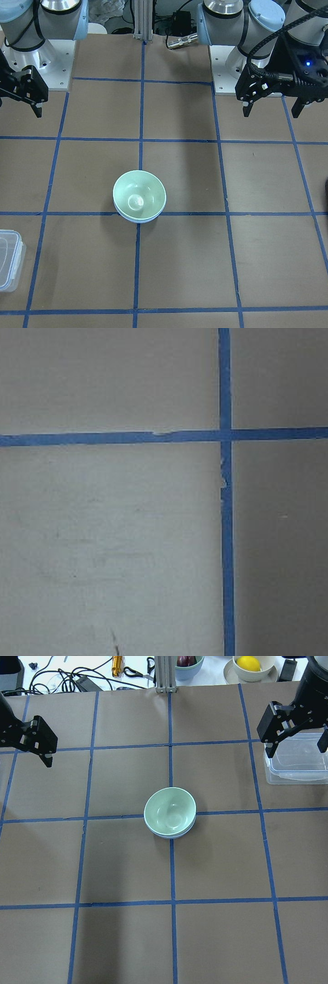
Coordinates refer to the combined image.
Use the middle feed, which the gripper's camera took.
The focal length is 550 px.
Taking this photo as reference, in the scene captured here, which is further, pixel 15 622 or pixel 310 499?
pixel 15 622

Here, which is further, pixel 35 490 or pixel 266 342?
pixel 35 490

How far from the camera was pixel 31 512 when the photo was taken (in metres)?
0.50

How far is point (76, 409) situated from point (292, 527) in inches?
8.54

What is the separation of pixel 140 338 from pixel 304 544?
23.2 centimetres

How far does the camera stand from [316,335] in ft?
1.52

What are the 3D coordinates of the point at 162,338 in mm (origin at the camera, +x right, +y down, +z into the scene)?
(-1, -133, 473)

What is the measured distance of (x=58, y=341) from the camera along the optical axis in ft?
1.58

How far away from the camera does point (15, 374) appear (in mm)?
488

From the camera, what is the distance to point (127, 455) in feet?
1.60

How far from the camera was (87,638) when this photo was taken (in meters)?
0.51

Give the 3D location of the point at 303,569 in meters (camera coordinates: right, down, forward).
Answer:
(0.125, 0.070, 0.490)

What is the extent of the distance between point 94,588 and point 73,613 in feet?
0.10

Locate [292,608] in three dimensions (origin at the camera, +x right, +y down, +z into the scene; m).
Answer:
(0.116, 0.106, 0.495)

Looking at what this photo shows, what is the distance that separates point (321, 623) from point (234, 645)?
82mm

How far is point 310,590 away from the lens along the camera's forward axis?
0.49m

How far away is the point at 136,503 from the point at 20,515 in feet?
0.34

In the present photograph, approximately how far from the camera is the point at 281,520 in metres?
0.49

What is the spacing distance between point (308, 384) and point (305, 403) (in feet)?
0.05

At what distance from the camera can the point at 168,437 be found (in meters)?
0.48
